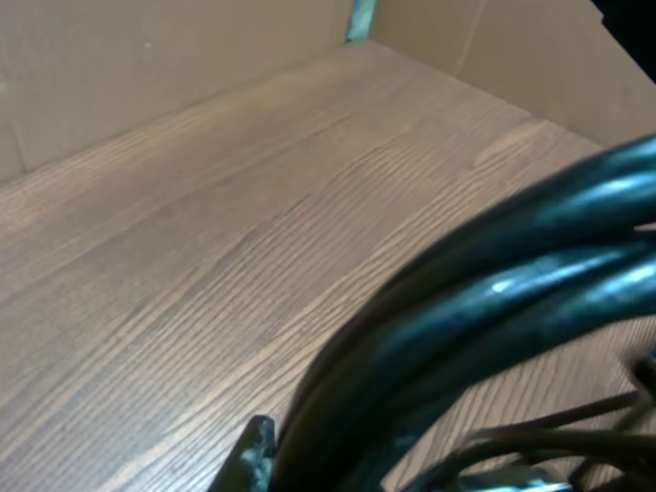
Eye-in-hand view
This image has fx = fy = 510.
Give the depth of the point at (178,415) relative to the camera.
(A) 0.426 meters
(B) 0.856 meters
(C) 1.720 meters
A
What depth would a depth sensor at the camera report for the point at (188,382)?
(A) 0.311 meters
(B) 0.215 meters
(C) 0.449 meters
C
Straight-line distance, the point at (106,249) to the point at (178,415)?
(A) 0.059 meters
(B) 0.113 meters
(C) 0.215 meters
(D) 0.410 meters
C
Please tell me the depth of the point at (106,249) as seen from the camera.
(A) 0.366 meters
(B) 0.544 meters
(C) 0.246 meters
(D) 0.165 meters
B
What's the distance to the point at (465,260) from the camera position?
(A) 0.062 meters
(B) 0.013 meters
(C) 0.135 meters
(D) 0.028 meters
A
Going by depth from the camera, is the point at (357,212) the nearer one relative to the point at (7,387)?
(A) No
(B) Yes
A
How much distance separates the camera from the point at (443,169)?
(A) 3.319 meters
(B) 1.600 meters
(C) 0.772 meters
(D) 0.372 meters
C
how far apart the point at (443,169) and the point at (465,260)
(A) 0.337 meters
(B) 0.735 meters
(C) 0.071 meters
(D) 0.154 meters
B
